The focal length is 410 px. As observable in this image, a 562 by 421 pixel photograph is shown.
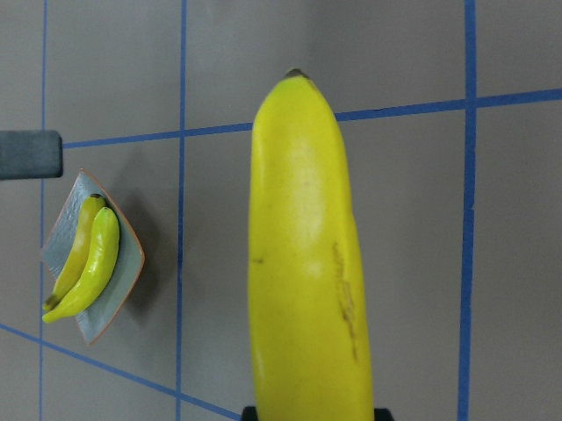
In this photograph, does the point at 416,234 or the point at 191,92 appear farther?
the point at 191,92

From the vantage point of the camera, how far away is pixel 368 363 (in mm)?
127

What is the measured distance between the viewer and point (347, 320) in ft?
0.40

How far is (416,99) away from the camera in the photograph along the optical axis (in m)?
0.43

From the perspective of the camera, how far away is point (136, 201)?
2.215ft

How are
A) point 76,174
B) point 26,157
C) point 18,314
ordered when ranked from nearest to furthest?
1. point 26,157
2. point 76,174
3. point 18,314

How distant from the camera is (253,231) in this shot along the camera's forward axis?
136 millimetres

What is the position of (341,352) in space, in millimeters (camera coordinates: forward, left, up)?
(121, -18, -43)

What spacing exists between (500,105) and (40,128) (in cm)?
84.5

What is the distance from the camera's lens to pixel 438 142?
0.42 meters

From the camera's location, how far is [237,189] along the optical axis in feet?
1.84

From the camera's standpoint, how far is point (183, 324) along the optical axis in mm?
616

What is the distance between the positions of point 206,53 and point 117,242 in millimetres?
312

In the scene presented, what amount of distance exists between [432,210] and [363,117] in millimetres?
130

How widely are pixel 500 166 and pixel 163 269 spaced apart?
0.49 metres

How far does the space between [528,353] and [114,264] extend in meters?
0.55

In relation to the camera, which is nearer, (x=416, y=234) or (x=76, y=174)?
(x=416, y=234)

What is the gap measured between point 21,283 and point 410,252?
0.85 metres

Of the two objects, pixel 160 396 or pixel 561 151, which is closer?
pixel 561 151

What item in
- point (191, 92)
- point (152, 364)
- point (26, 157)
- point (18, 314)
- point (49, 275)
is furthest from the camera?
point (18, 314)

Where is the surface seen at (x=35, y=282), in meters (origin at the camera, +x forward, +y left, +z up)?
(0.852, 0.518, -0.156)

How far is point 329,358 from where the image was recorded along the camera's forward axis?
12.0 centimetres

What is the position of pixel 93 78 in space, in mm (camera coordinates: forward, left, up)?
(740, 343, 239)
